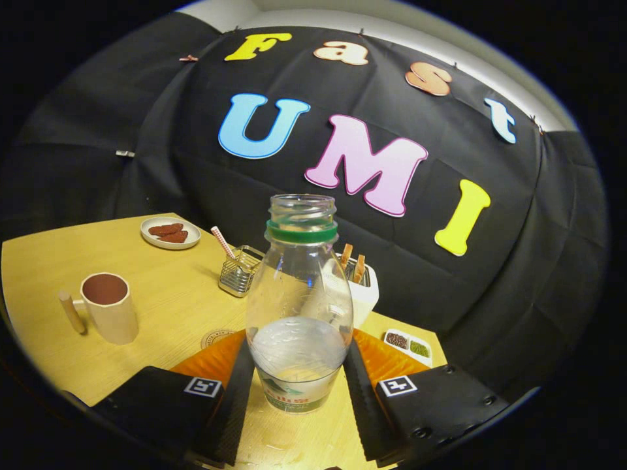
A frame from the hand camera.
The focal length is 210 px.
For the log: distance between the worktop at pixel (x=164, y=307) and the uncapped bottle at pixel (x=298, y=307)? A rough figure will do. 39 centimeters.
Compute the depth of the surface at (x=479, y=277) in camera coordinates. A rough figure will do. 65 centimeters.
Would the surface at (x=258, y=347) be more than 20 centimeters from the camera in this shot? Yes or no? No.
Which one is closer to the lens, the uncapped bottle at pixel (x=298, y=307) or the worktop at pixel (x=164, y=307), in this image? The uncapped bottle.
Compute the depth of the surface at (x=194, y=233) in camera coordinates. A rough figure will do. 67 centimeters.
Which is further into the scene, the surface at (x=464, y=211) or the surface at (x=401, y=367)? The surface at (x=464, y=211).
